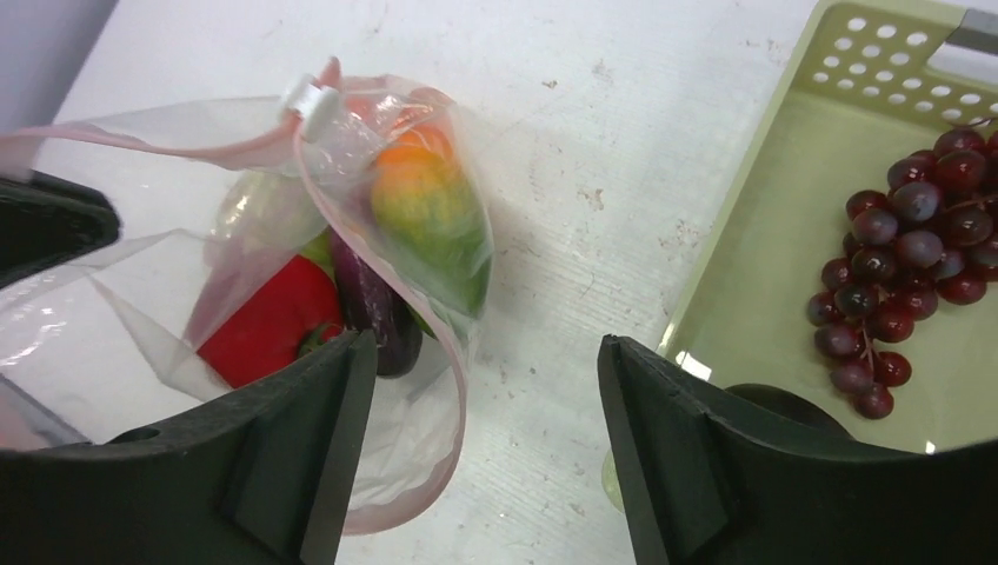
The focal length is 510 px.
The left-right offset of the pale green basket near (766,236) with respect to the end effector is 17.9 cm right.
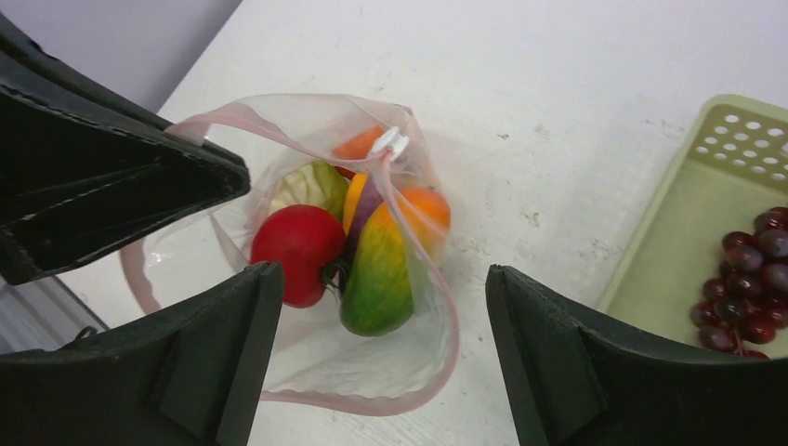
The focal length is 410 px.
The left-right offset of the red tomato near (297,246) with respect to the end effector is 6.6 cm left.
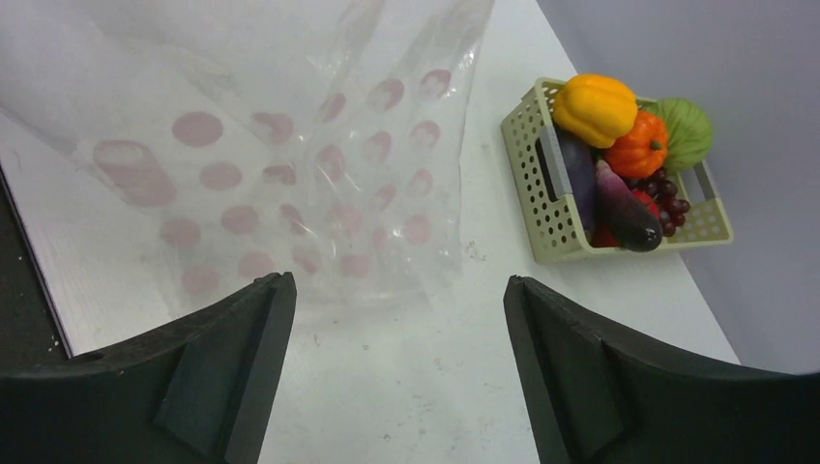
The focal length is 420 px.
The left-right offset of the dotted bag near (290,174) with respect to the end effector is 10.7 cm left.
